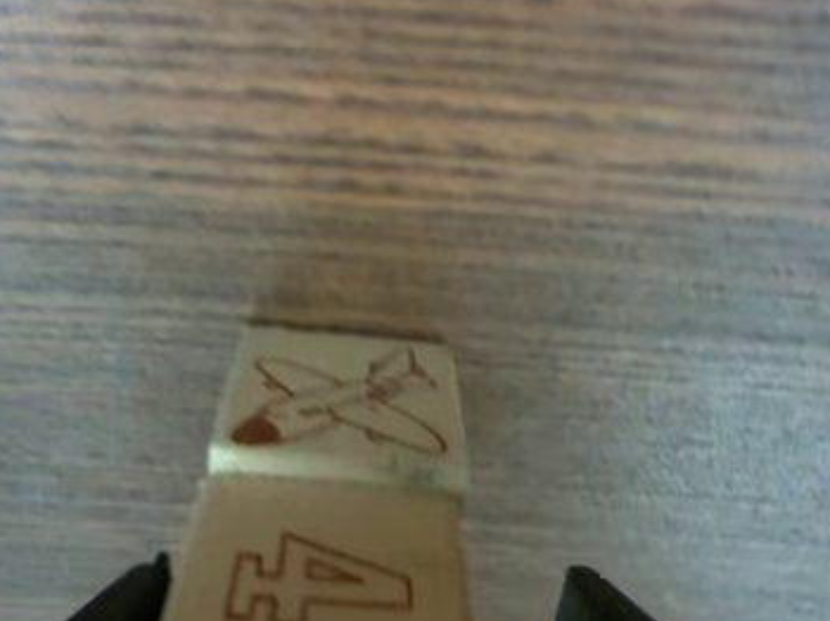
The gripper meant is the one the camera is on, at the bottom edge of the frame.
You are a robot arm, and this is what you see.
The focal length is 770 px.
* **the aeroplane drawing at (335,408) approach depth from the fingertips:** 10 mm.
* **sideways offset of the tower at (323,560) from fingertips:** 4 mm left.
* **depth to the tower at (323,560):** 78 mm.
